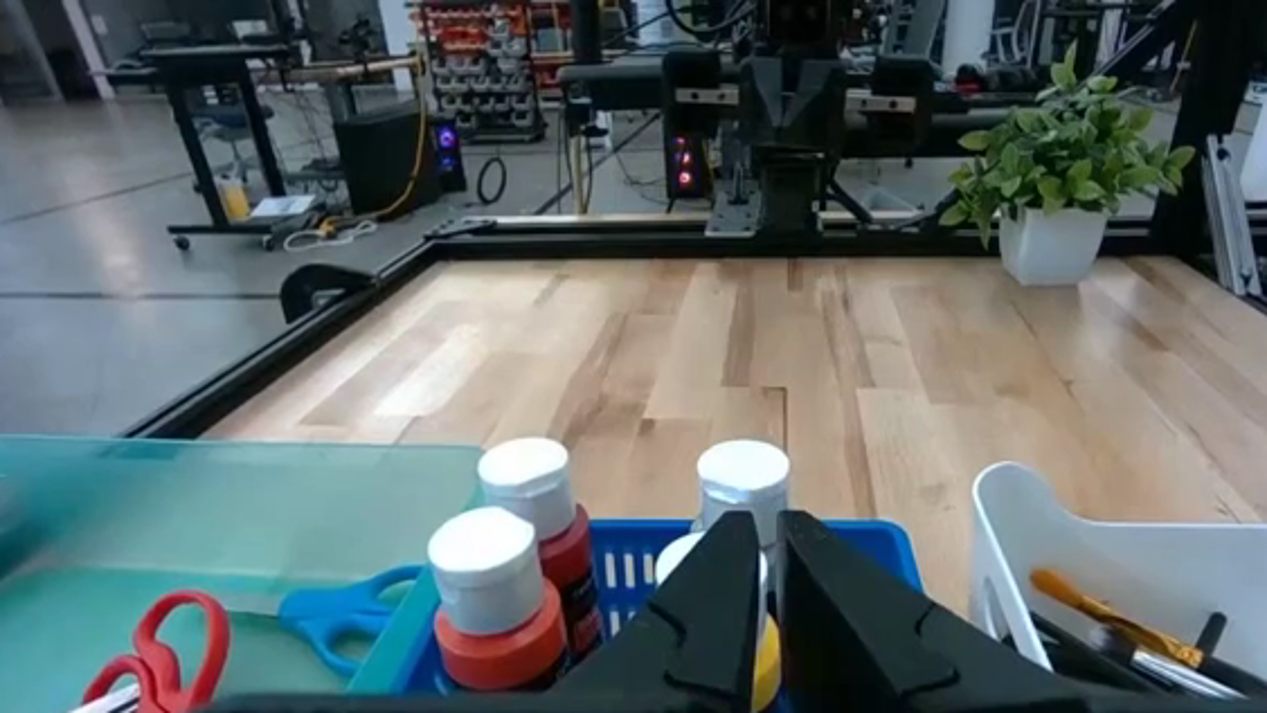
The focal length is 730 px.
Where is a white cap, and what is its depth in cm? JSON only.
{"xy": [482, 543], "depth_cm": 18.3}
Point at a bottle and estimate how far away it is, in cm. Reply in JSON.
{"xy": [498, 617], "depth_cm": 18.0}
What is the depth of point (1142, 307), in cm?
57.3
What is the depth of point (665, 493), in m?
0.376
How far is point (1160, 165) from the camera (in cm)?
55.7
